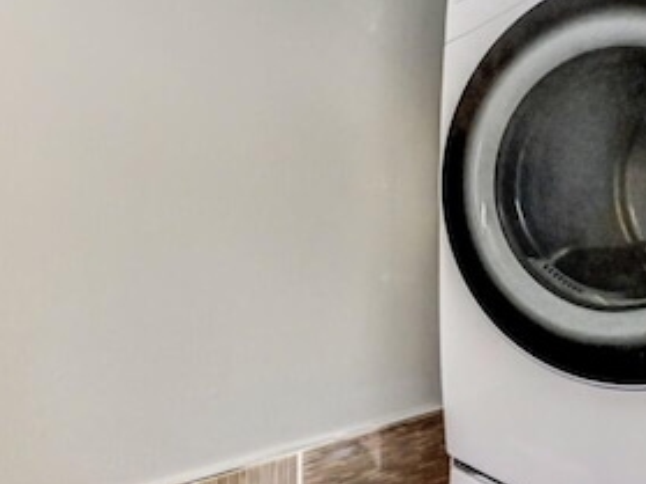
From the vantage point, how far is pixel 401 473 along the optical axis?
1.41 m

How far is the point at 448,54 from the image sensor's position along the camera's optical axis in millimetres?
1196

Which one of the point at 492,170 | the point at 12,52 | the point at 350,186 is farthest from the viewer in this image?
the point at 350,186

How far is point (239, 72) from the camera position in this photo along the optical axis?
1135 mm

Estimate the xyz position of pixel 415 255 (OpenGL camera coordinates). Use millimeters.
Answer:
(207, -28, -1423)

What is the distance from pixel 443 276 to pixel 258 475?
50 cm

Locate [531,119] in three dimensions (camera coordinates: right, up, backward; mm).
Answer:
(349, 207, -1054)

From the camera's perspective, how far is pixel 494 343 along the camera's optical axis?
1125 mm

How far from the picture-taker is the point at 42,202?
94 cm

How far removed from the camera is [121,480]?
104cm

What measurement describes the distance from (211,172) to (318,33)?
37cm

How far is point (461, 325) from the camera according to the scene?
3.89ft

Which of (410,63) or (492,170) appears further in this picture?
(410,63)

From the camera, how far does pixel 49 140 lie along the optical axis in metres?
0.95

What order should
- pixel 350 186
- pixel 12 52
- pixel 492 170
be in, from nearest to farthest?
pixel 12 52 < pixel 492 170 < pixel 350 186

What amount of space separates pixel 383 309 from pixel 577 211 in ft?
1.59

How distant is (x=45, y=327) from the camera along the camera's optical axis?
96cm

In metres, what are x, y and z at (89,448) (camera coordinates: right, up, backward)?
(-0.36, -0.32, -1.01)

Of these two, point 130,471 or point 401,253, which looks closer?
point 130,471

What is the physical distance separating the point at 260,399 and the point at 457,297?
16.1 inches

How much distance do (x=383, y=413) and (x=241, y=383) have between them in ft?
1.20

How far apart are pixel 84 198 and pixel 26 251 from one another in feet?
0.37

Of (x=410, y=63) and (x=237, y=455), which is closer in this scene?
(x=237, y=455)
